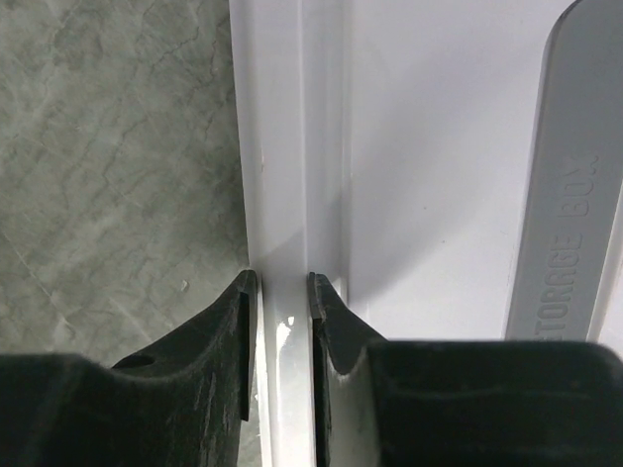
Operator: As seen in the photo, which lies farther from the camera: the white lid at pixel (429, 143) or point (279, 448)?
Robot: point (279, 448)
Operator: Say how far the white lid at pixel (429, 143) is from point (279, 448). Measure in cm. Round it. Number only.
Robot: 14
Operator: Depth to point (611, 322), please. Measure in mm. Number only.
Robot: 172
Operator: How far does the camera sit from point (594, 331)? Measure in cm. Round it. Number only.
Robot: 17
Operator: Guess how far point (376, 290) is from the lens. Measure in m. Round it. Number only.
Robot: 0.17
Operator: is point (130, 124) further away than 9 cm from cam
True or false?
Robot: true
